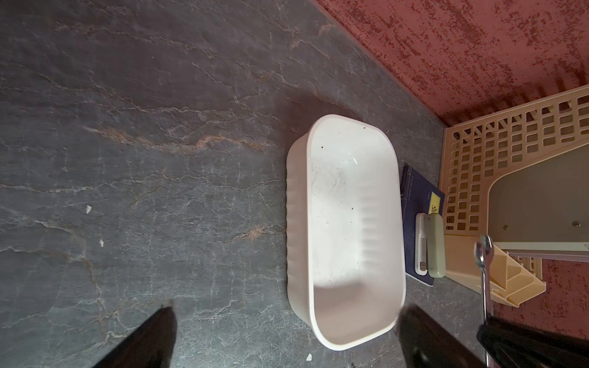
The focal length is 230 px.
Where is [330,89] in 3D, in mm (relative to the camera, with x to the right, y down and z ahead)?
(58, -143, 381)

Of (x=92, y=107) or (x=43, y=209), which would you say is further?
(x=92, y=107)

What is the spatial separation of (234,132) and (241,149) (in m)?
0.021

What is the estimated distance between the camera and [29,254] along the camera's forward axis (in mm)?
172

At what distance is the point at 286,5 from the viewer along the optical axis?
350 millimetres

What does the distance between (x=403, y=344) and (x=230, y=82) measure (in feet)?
0.940

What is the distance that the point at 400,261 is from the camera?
32.8 centimetres

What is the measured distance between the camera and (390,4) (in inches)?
15.56

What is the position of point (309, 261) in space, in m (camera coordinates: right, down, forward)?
(0.015, 0.074, 0.238)

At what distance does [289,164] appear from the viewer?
0.979 feet

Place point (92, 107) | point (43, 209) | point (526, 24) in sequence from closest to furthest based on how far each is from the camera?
point (43, 209) < point (92, 107) < point (526, 24)

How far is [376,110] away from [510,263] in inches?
16.24

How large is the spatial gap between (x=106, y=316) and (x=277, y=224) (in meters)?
0.183

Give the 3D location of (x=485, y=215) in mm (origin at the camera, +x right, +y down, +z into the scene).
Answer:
(356, 55, 447)

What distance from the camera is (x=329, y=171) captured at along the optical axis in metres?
0.355

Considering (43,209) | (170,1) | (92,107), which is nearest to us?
(43,209)

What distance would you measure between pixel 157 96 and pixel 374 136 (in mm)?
271

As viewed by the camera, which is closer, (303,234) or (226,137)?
(303,234)

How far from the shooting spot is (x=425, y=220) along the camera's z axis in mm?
441

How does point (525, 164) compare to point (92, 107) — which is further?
point (525, 164)

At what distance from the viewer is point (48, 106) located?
189mm

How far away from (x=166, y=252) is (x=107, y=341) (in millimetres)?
79

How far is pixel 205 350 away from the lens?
23.4 centimetres
